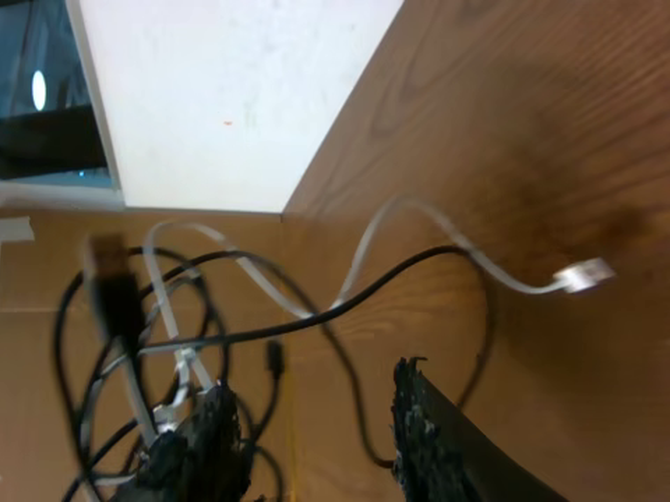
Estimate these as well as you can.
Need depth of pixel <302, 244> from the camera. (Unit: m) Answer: 0.889 metres
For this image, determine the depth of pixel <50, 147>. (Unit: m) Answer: 0.796 metres
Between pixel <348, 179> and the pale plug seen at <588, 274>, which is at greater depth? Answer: Pixel <348, 179>
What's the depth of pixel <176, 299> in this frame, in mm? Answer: 925 millimetres
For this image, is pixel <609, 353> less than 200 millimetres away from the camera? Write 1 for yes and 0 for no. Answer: 0
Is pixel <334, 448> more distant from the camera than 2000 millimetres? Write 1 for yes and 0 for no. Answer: 0
